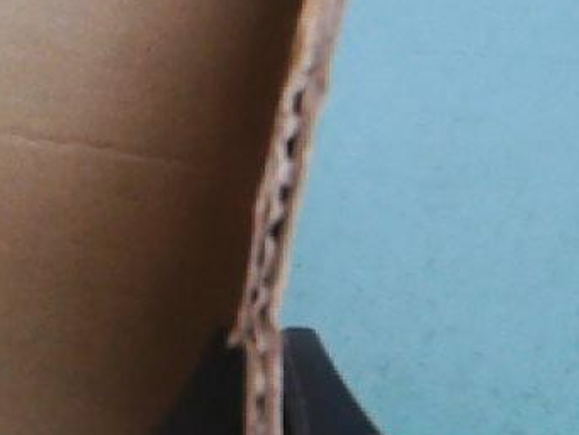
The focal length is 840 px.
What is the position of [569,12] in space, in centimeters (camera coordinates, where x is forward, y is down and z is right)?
(19.8, -4.8, 6.6)

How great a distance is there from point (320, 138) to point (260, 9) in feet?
0.101

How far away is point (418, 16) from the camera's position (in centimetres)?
18.7

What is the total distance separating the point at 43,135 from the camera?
16.5 cm

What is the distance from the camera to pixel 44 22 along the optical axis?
6.38 inches

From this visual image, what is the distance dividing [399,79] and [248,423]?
0.112 m

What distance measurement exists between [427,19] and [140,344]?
95mm

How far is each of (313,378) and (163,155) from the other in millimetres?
82

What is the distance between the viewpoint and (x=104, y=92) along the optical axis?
167 mm

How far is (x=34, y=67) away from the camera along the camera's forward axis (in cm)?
16.3

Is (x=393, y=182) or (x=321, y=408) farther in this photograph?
(x=393, y=182)

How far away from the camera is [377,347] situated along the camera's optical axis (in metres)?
0.195

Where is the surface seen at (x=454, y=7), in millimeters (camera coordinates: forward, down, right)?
(189, -47, 37)

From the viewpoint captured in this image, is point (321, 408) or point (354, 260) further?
point (354, 260)

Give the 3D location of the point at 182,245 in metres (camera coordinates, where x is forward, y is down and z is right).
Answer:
(0.176, 0.006, -0.023)

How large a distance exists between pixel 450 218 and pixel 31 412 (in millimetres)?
101

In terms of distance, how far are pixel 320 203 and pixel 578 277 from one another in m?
0.069

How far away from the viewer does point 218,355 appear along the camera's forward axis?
0.108m

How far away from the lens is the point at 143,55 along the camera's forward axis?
0.553 feet

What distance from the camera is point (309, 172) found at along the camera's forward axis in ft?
0.606

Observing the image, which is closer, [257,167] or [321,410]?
[321,410]
